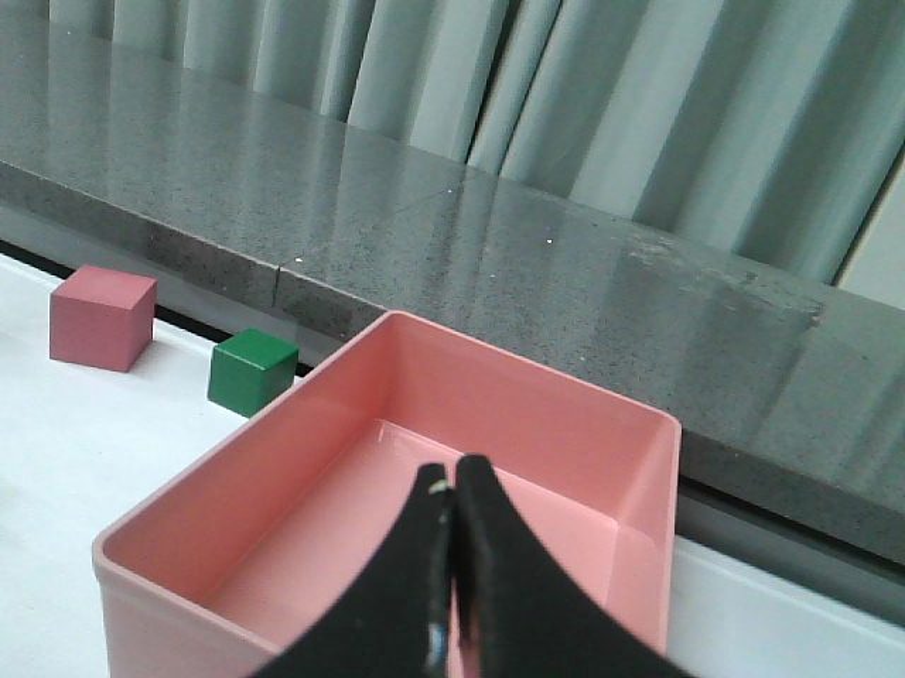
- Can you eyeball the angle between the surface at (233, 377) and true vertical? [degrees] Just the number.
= 0
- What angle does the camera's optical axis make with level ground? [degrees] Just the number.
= 26
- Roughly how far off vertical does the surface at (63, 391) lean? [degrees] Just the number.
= 90
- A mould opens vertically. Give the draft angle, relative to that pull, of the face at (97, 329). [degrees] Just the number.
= 1
